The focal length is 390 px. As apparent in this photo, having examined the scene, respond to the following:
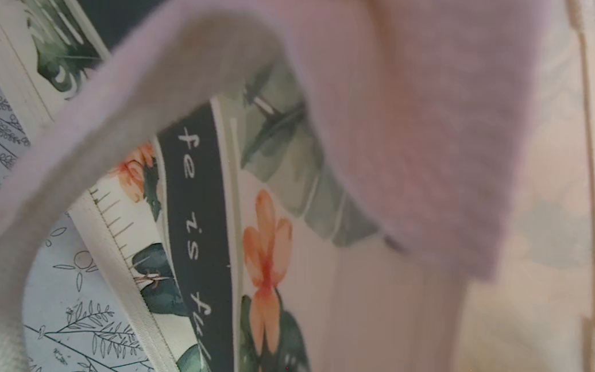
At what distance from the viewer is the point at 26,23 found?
0.674 ft

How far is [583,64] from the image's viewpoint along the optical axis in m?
0.127

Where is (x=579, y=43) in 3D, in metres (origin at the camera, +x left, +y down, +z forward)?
(-0.096, -0.046, 0.120)

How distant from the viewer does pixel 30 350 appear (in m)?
0.210

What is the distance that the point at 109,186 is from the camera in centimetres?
23.9

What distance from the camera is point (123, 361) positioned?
0.771ft

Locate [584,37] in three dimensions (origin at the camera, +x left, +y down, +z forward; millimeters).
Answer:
(-96, -47, 118)

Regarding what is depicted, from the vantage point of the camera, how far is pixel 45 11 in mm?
191

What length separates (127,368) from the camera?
0.773 feet

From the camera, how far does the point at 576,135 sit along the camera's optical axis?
133 millimetres

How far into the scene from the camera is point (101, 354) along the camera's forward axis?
228 mm
